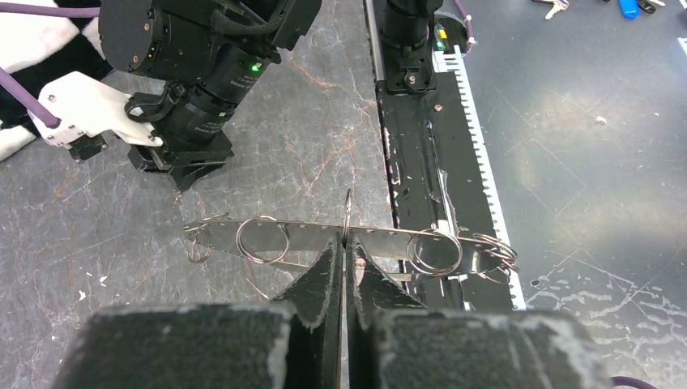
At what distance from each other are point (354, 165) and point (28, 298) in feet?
1.28

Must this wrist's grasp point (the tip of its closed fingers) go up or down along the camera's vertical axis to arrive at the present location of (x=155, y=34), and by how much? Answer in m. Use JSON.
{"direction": "up", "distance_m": 0.118}

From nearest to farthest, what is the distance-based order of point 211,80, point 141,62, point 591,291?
point 141,62, point 211,80, point 591,291

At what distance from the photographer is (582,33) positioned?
0.53 m

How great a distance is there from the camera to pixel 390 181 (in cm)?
43.9

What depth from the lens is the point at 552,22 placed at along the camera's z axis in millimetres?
538

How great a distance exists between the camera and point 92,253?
1.298 feet

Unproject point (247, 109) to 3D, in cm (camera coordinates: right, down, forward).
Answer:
(-13.7, -11.6, 47.2)

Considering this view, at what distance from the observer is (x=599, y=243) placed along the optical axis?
406 mm

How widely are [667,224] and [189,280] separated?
56.3cm

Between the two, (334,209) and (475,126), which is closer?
(334,209)

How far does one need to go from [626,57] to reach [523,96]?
182mm

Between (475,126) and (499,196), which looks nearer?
(499,196)

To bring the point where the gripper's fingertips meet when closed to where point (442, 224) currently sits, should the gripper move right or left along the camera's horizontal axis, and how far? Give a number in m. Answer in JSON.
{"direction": "right", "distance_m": 0.112}

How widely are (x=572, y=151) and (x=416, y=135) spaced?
0.20 metres

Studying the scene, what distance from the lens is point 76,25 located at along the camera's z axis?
16.07 inches

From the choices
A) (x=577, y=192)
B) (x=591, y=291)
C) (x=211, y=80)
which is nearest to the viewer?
(x=211, y=80)

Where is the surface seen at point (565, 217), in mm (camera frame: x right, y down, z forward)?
(260, 26, 417)

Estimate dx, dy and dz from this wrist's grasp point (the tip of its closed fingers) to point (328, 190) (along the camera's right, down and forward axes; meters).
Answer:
(-0.023, -0.024, 0.280)

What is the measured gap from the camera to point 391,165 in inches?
17.43

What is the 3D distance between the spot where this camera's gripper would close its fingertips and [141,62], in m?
0.18

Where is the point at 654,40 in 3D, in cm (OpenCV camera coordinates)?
(46.2, -23.4, 52.6)

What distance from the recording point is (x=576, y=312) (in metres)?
0.38

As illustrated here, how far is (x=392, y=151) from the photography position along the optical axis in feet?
1.48

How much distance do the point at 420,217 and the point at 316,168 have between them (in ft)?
0.47

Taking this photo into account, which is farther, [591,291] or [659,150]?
[659,150]

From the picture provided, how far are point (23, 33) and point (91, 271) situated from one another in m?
0.27
